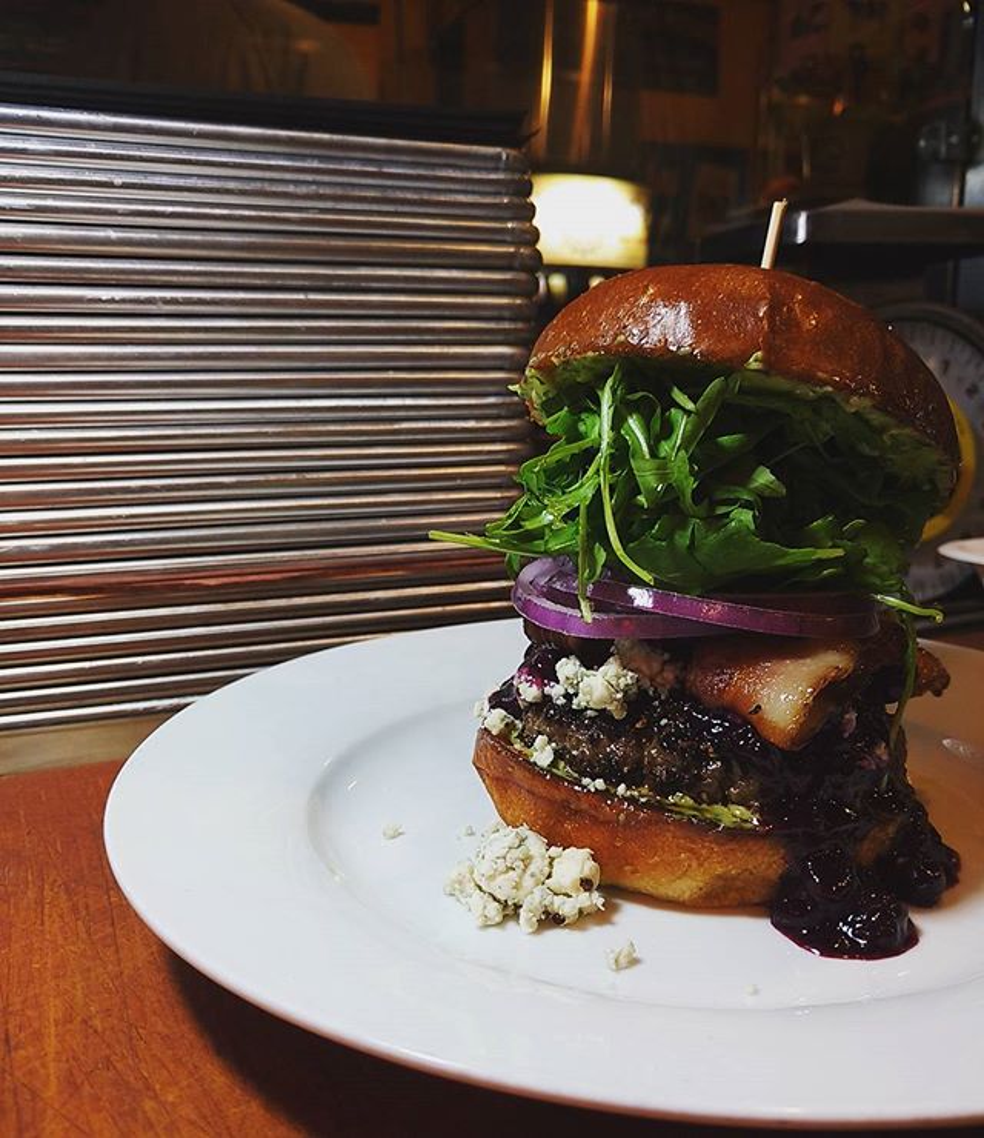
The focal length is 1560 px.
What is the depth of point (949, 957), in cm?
36.1
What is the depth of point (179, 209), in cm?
51.0
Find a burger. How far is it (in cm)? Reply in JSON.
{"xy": [726, 603], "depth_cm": 38.6}
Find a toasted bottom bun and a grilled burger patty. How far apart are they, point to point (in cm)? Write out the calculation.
Toasted bottom bun: at (643, 837), depth ~ 38.5 cm
Grilled burger patty: at (717, 751), depth ~ 38.7 cm
Gap across the image ~ 2.8 cm
Depth gap = 38.7 - 38.5 = 0.2 cm
Total distance = sqrt(gap across the image**2 + depth gap**2) = sqrt(2.8**2 + 0.2**2) = 2.8 cm
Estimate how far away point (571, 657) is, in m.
0.415
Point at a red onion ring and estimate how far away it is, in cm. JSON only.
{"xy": [678, 609], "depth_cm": 38.9}
